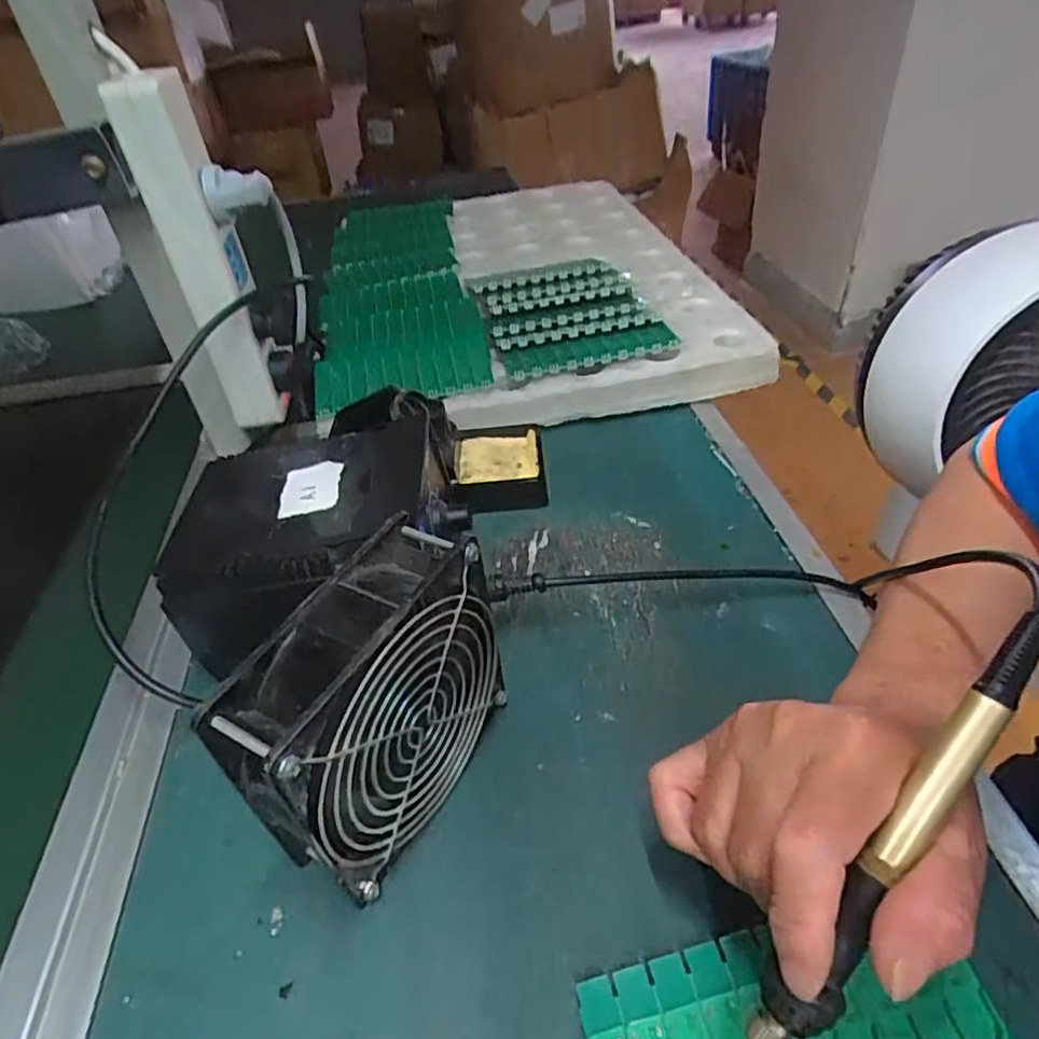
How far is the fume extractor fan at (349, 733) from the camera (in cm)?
28.0
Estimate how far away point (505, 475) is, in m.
0.468
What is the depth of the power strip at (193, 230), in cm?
44.4
